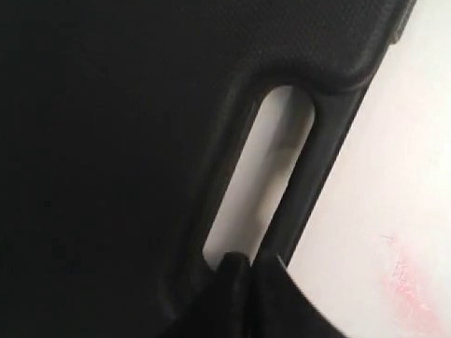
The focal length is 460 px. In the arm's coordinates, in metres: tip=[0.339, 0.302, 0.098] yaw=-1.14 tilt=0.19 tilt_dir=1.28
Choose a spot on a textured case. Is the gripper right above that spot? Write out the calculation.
Textured case: pixel (105, 94)
Where the gripper would land: (270, 224)
Gap right in the image ≈ -0.063 m
Gap up in the image ≈ 0.051 m
Image right, in the arm's axes = (cos(yaw), sin(yaw)) = (cos(-1.14), sin(-1.14)) = (0.418, -0.909)
Image up, in the arm's axes = (-sin(yaw), cos(yaw)) = (0.909, 0.418)
Move = gap right × image right + gap up × image up = -0.063 × (0.418, -0.909) + 0.051 × (0.909, 0.418) = (0.020, 0.079) m
Goal = tip + move = (0.339, 0.302) + (0.020, 0.079) = (0.359, 0.381) m
Length of the move = √(0.020² + 0.079²) = 0.081 m
Lined up (within 0.02 m)? 0.081 ≥ 0.02, so no
